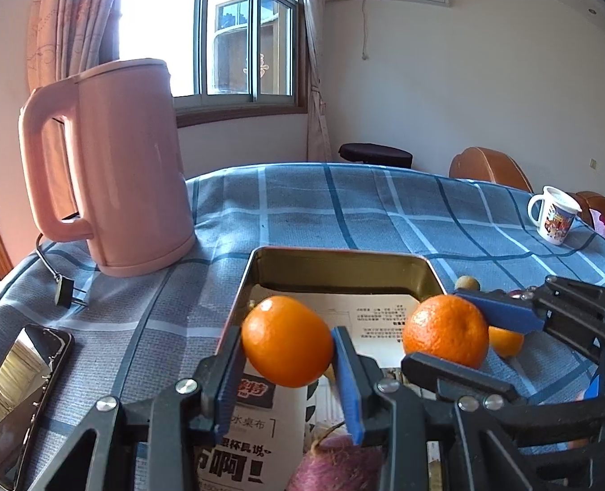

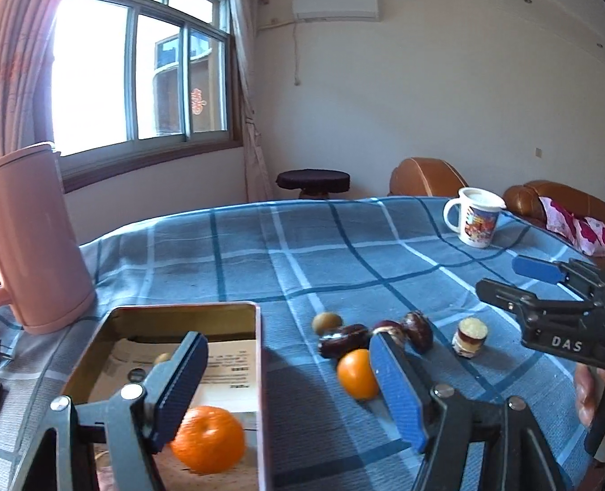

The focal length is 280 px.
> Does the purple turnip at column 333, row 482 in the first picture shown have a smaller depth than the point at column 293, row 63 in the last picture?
yes
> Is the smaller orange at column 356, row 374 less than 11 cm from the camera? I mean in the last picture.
no
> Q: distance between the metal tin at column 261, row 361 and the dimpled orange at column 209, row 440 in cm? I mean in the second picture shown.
6.4
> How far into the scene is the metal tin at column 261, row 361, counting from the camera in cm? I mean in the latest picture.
16.8
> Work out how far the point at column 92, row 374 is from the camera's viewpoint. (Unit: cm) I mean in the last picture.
15.9
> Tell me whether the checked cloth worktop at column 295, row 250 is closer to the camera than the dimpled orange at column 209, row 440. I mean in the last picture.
no
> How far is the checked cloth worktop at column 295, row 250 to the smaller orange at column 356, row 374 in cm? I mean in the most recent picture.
25.4
